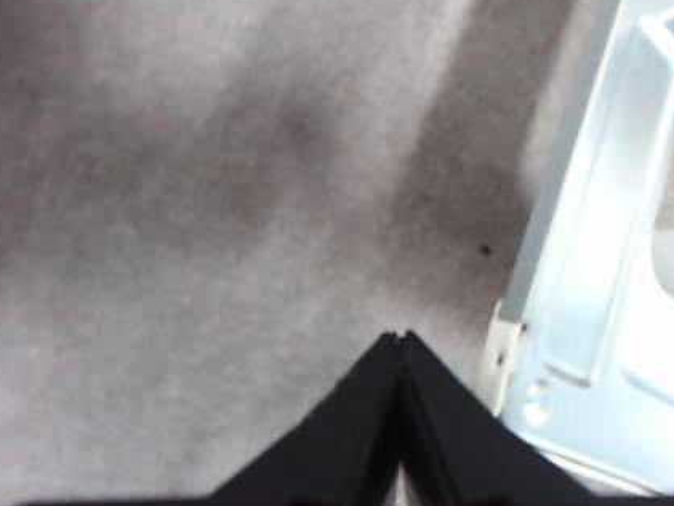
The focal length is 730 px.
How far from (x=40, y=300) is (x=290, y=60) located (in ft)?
0.227

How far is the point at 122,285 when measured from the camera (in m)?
0.143

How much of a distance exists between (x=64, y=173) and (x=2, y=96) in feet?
0.053

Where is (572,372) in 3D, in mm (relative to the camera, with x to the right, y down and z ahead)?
(43, 22, 130)

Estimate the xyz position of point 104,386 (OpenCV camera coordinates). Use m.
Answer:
(-0.043, 0.025, 0.143)

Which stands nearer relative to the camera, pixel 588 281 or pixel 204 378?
pixel 588 281

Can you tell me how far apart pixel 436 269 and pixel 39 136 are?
0.318ft

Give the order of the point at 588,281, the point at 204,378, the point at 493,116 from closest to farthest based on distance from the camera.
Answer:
the point at 588,281 < the point at 204,378 < the point at 493,116

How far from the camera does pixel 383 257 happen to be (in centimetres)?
17.6

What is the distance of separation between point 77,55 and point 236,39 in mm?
31

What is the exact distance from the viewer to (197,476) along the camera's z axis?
0.154 m

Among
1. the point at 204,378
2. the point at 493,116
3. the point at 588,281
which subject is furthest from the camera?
the point at 493,116

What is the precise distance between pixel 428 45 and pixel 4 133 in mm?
98

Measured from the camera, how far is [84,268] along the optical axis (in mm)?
139

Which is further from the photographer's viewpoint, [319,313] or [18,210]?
[319,313]

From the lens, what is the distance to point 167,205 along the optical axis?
0.146 metres

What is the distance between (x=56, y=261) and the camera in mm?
136

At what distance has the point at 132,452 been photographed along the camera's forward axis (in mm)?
147

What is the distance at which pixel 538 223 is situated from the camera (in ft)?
0.420

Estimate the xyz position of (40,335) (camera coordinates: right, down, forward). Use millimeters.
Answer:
(-52, 14, 136)

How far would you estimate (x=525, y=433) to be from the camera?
12.4cm
